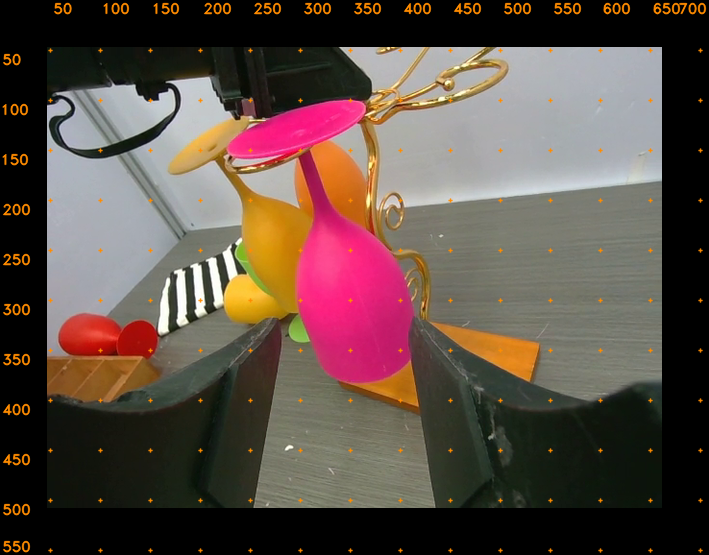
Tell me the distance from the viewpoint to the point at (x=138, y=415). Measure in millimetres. 51 mm.
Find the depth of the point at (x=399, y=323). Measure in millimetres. 254 mm.
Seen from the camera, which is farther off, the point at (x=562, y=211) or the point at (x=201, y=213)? The point at (x=201, y=213).
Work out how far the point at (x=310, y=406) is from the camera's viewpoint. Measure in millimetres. 481 mm.
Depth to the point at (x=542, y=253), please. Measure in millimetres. 550 mm.
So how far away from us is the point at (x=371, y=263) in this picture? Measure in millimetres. 235 mm.
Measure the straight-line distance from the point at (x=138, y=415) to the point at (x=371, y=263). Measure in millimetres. 191 mm.
